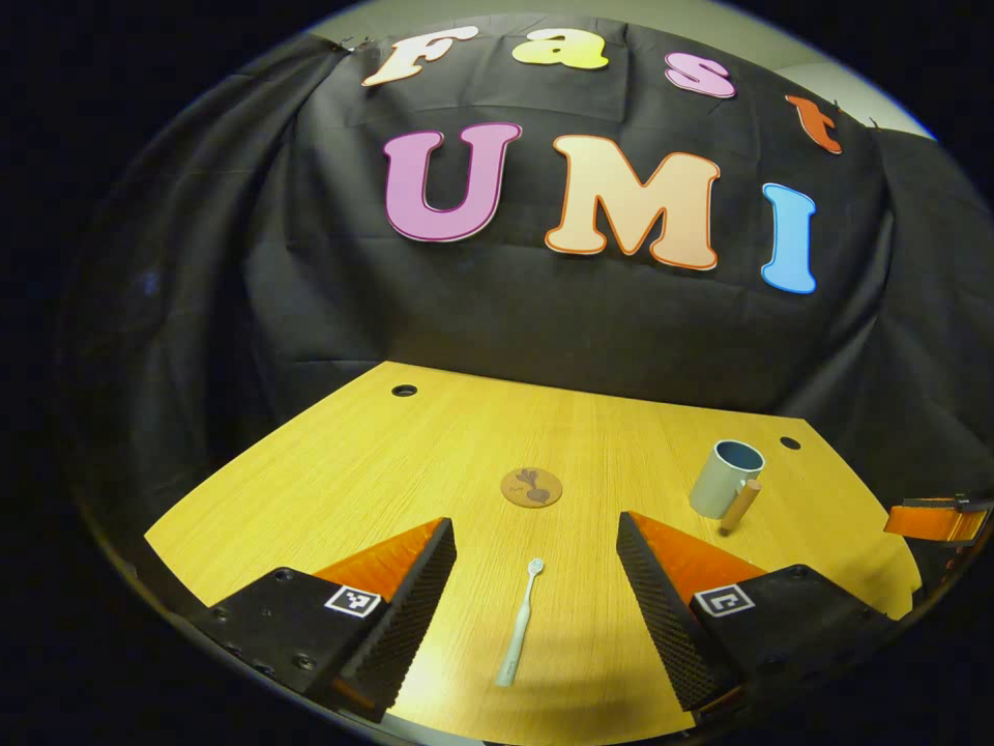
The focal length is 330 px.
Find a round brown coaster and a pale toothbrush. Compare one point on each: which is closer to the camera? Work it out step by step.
Round brown coaster: pixel (531, 486), depth ≈ 41.0 cm
Pale toothbrush: pixel (521, 621), depth ≈ 21.8 cm
Compare the depths: 21.8 < 41.0
Closer: pale toothbrush
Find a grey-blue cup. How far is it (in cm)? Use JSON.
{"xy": [725, 480], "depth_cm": 33.1}
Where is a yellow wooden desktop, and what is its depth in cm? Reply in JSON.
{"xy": [374, 466], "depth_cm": 40.8}
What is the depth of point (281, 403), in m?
0.665
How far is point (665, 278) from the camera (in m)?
0.590
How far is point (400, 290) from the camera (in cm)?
65.3
